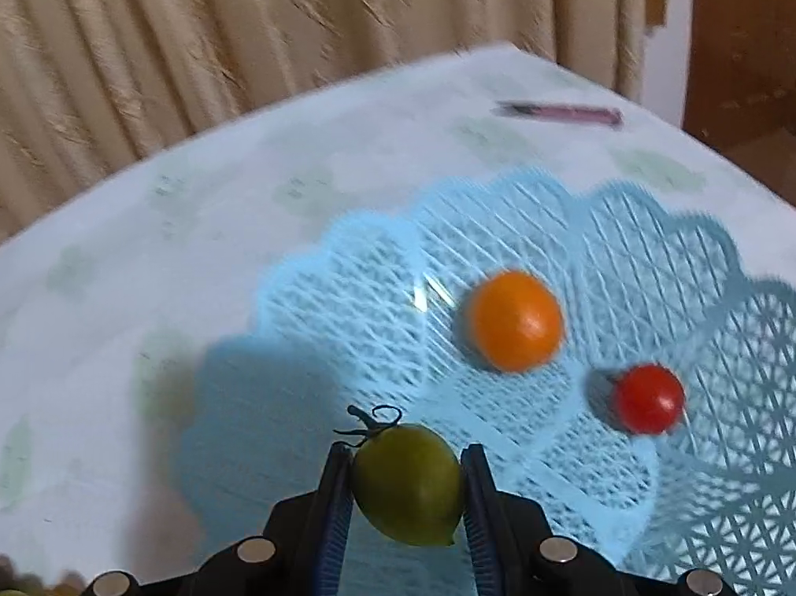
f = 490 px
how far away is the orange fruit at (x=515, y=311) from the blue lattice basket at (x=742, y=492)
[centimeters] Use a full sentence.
The real-world distance between the blue lattice basket at (x=742, y=492) and the orange fruit at (x=515, y=311) is approximately 10.6 centimeters.

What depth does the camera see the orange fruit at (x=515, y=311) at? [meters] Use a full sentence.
From the lens, the orange fruit at (x=515, y=311) is about 0.176 meters away.

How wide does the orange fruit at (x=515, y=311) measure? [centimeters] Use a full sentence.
The span of the orange fruit at (x=515, y=311) from edge to edge is 3.7 centimeters.

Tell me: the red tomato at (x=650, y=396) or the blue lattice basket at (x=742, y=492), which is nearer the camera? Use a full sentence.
Of the red tomato at (x=650, y=396) and the blue lattice basket at (x=742, y=492), the shallower in depth is the blue lattice basket.

